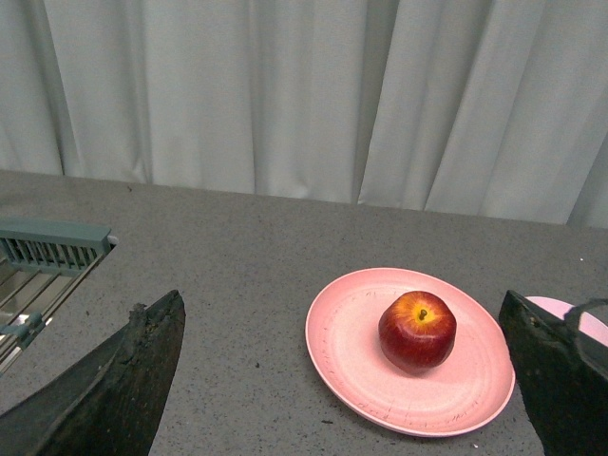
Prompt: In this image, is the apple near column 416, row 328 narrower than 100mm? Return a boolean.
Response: True

